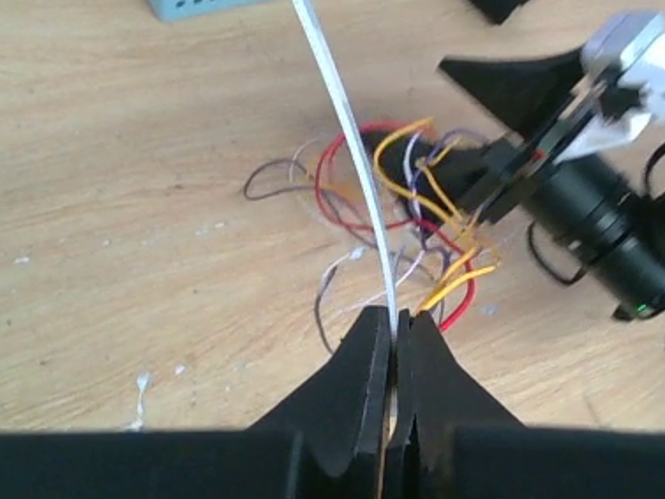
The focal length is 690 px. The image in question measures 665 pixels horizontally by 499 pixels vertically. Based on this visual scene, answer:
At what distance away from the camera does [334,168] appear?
0.565 meters

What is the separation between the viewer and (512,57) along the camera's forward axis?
674mm

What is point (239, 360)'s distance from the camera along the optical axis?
0.482 metres

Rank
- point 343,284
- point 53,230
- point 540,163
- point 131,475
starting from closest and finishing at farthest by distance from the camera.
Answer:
point 131,475 → point 540,163 → point 53,230 → point 343,284

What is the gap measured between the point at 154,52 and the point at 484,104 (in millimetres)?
268

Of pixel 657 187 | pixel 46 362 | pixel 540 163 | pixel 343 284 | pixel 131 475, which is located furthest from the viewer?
pixel 657 187

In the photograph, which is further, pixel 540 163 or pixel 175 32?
pixel 175 32

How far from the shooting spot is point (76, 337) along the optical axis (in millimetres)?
459

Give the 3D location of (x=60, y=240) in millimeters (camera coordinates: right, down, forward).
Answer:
(-182, -6, 482)

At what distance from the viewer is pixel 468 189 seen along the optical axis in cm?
38.0

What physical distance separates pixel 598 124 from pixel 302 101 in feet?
0.957

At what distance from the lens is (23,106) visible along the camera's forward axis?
512 mm

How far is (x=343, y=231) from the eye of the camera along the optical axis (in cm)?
54.4

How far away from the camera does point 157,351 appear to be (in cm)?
46.9

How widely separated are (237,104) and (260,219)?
0.102m

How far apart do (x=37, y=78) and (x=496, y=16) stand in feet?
1.362

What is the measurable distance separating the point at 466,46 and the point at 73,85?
0.357m

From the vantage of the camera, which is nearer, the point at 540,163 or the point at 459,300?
the point at 540,163

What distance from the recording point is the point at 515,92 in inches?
17.60

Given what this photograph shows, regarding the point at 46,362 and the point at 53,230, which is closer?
the point at 46,362

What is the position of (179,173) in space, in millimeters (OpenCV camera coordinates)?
(-113, -57, 525)

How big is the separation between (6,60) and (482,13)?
434 mm

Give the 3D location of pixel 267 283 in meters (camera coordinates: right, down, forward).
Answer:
(-0.046, 0.024, 0.510)
